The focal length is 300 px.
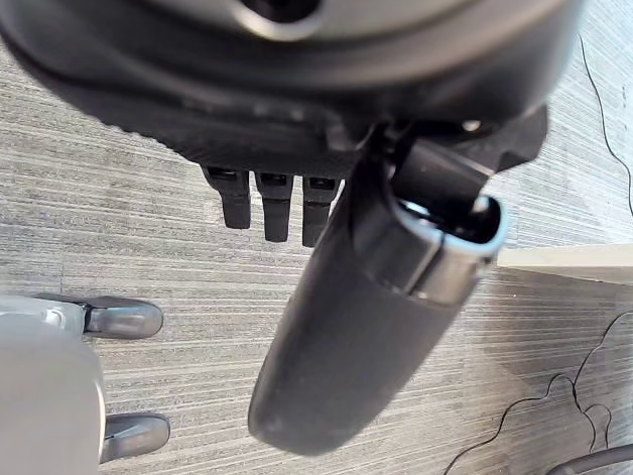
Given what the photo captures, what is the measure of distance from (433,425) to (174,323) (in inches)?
28.78

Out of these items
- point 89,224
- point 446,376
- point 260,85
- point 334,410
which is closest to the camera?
point 260,85

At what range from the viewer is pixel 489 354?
923mm

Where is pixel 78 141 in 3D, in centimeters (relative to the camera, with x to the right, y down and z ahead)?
(-41.5, -16.6, 55.5)

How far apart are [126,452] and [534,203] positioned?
131.1 centimetres

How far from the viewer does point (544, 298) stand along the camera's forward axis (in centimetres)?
104.8

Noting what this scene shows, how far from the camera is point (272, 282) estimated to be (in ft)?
2.17

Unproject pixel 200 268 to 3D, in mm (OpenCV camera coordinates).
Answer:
(-230, 62, 611)

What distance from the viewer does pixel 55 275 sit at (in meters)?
0.53

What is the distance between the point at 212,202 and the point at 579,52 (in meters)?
1.61

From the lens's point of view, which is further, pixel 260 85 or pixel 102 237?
pixel 102 237

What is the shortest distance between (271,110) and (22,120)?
27.79 inches

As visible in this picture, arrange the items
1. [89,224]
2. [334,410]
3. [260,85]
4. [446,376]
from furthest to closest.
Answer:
[446,376]
[89,224]
[334,410]
[260,85]

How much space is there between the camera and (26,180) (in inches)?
20.76

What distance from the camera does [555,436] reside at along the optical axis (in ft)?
3.37

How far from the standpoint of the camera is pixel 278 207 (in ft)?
0.54

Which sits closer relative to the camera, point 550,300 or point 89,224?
point 89,224

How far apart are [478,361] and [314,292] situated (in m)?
1.04

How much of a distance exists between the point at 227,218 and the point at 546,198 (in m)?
1.28

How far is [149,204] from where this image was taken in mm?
588

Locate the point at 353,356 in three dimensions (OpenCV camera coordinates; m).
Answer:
(0.007, 0.024, 0.060)

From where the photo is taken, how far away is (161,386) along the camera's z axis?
0.58 m

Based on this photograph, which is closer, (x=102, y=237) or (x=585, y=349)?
(x=102, y=237)
